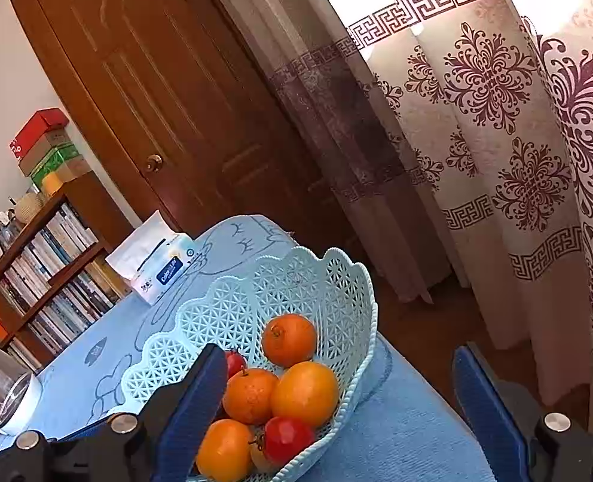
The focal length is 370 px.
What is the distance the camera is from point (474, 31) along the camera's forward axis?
338 mm

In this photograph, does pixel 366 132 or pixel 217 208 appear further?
pixel 217 208

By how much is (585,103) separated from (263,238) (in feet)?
1.374

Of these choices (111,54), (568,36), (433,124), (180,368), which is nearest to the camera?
(568,36)

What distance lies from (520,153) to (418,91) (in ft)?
0.795

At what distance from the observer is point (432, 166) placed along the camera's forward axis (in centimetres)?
63.8

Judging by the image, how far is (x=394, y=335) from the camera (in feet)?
3.798

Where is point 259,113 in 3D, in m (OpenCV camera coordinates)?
(-0.149, -0.491, 1.366)

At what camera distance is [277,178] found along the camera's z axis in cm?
145.7

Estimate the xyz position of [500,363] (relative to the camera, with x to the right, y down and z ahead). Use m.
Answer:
(0.505, 0.308, 0.784)

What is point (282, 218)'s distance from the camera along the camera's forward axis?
1516 mm

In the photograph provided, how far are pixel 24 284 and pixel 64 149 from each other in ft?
2.160

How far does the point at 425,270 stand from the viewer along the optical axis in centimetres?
113.1

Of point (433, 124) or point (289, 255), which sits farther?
point (433, 124)

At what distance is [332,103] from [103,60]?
1.015m

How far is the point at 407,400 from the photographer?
18.0cm

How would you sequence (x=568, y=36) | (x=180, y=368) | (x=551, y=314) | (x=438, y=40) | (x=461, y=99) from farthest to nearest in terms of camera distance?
(x=551, y=314) > (x=461, y=99) > (x=438, y=40) > (x=180, y=368) > (x=568, y=36)

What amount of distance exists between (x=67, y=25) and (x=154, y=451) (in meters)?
1.737

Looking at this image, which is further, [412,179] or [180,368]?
[412,179]

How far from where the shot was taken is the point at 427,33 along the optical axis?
0.350m

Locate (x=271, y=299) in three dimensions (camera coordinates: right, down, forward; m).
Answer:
(-0.021, 0.048, 0.300)

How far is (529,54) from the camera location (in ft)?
1.088

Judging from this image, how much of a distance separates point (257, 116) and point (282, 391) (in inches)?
51.76
